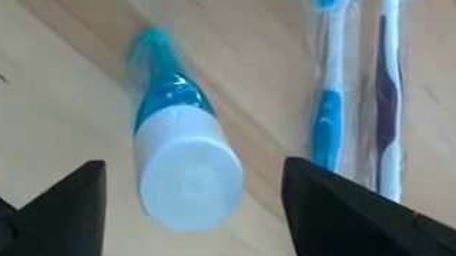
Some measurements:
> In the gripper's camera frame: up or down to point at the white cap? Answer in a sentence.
Shift up, then it points at the white cap.
